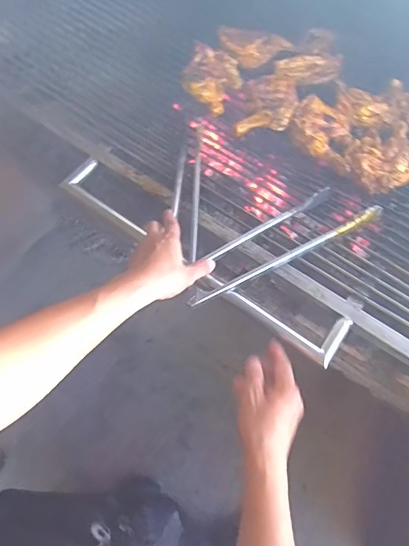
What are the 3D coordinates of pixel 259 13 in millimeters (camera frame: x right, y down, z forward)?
(135, -636, 1019)

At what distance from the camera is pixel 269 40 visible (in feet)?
2.779

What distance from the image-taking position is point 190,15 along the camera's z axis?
1002 mm

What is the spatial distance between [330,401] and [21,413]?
122.6 centimetres

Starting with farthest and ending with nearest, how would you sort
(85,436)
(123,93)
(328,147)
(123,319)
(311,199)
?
(85,436)
(123,93)
(328,147)
(311,199)
(123,319)

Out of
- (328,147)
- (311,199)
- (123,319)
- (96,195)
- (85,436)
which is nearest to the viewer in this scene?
(123,319)

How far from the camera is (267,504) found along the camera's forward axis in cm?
43.2

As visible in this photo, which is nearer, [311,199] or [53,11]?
[311,199]

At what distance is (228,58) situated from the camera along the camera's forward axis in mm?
820

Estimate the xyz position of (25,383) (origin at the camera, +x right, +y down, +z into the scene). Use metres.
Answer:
(-0.174, 0.107, 0.404)

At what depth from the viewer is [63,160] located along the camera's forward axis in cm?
87.4

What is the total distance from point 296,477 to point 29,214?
1.359 meters

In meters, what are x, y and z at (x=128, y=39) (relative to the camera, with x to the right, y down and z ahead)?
(-0.189, -0.581, 1.037)

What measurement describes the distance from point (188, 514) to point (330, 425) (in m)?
0.543

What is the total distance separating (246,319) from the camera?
152.2 cm

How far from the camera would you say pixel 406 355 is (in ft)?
1.986

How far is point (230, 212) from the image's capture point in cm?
86.1

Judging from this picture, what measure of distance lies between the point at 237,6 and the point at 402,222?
658 mm

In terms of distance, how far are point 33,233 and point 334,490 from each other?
4.695 feet

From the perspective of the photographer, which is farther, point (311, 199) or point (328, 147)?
point (328, 147)

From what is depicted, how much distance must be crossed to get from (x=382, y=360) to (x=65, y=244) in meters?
1.354

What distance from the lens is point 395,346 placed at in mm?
608

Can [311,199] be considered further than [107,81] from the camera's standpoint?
No
